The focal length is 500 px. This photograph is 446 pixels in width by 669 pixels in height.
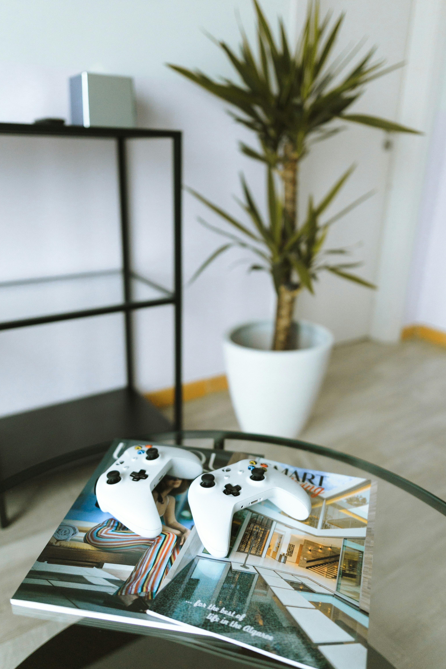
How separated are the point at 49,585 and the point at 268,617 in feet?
0.95

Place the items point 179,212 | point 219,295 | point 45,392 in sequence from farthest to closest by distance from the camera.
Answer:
point 219,295 > point 45,392 > point 179,212

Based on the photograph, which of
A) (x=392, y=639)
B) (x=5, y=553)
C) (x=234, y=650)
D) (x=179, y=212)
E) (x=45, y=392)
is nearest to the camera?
(x=234, y=650)

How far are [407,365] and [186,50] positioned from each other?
173 centimetres

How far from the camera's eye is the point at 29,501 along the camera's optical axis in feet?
3.36

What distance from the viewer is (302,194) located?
7.21 feet

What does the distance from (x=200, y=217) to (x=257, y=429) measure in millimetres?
818

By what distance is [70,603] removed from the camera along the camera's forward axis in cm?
64

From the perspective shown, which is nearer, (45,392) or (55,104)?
(55,104)

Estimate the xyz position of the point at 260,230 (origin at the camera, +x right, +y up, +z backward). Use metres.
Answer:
(0.13, 0.35, -1.66)

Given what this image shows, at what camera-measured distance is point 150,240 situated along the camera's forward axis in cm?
180

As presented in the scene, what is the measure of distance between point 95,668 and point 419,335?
2607 millimetres

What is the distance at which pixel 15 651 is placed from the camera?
676 mm

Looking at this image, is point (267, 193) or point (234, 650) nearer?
point (234, 650)

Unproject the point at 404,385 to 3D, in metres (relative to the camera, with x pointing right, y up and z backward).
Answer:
(0.82, -0.23, -2.26)

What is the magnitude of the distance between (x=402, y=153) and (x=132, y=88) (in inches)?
64.4

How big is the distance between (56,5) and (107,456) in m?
1.26

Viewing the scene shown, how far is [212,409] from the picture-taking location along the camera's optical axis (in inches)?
79.6

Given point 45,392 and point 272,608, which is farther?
point 45,392

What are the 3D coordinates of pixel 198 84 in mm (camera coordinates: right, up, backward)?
(-72, 751, -1482)

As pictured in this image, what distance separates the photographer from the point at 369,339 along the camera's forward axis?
2.80 metres

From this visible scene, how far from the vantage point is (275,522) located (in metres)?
0.78

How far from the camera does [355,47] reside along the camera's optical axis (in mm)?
2092
